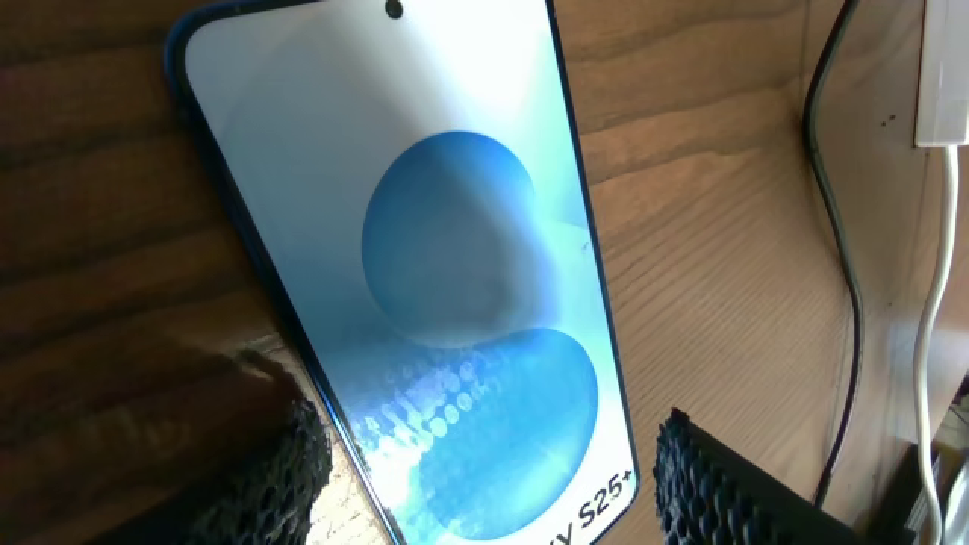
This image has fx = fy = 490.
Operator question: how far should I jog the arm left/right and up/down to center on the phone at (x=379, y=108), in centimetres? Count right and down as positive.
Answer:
(-1.9, -6.0)
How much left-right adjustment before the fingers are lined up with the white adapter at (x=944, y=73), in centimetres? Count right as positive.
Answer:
27.1
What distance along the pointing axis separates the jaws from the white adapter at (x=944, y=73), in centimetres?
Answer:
24.3
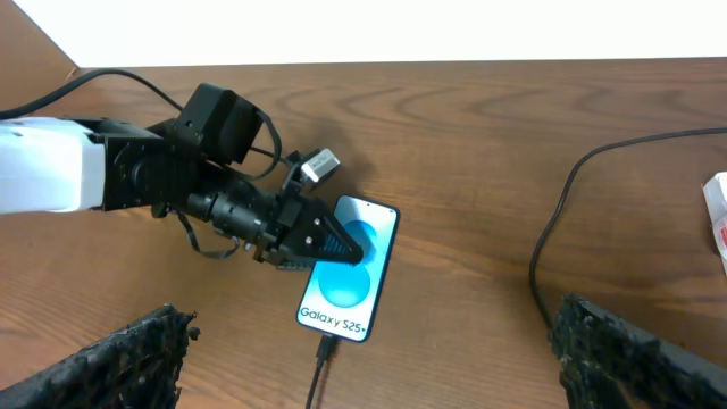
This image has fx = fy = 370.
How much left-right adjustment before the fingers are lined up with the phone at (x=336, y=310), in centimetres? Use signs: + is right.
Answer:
-2.7
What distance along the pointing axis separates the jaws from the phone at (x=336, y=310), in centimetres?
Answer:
23.7
